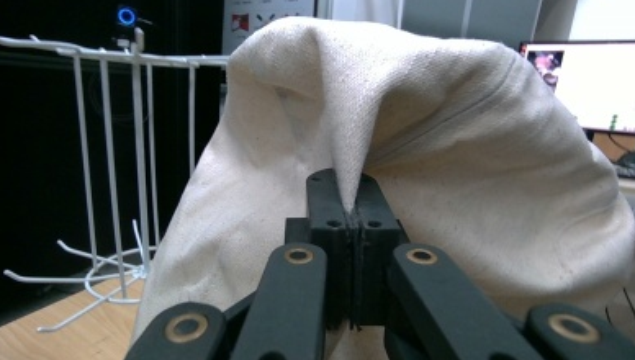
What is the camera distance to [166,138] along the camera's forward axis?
1.59m

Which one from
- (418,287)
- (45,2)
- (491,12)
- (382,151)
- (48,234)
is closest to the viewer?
(418,287)

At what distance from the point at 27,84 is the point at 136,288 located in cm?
91.2

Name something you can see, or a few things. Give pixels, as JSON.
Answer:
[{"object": "hat", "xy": [452, 144]}]

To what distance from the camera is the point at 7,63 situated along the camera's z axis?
1.02m

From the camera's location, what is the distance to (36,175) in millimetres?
1204

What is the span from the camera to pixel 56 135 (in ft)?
4.03

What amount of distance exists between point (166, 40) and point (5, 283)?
3.594ft

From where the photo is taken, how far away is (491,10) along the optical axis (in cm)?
204.3

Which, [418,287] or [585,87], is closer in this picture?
[418,287]

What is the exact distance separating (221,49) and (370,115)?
176.8 cm

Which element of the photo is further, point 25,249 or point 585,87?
point 585,87

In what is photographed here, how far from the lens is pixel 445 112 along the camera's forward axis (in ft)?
0.39

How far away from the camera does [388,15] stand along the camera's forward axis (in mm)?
2008

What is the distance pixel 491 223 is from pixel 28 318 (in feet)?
2.28

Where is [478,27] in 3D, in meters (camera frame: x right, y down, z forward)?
(0.937, -0.892, 2.078)

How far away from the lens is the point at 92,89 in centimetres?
129.7

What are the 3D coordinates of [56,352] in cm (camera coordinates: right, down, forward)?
(-36.6, 24.2, 48.7)
